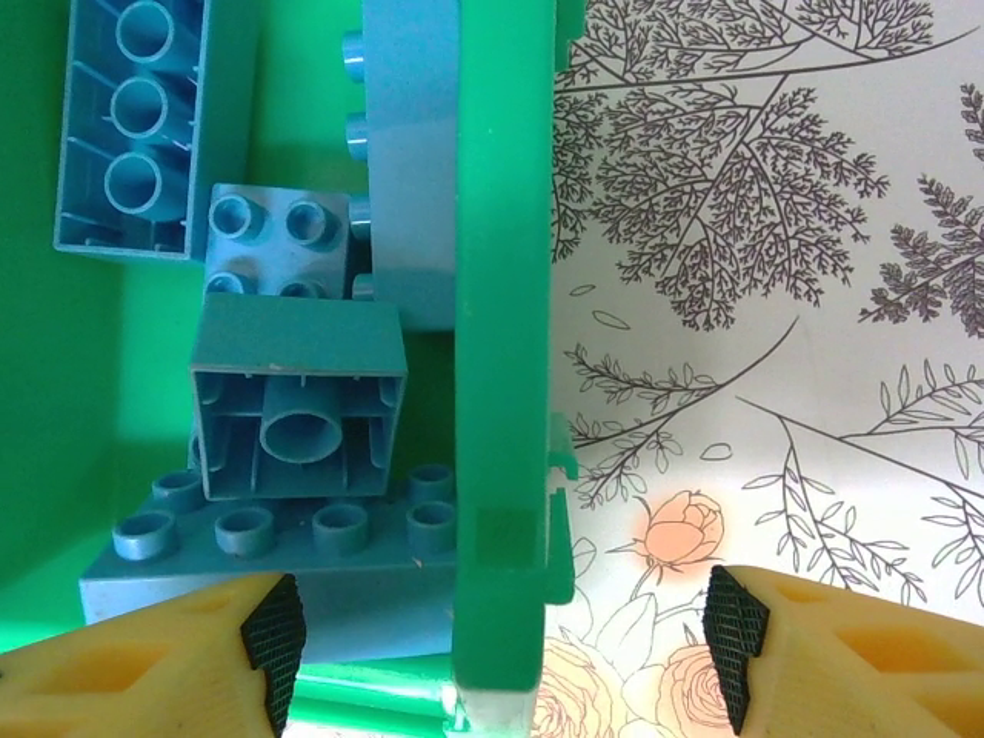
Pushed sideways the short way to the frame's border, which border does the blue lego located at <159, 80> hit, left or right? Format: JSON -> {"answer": "left"}
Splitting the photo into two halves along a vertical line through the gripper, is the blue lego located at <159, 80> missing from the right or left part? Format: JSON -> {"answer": "right"}
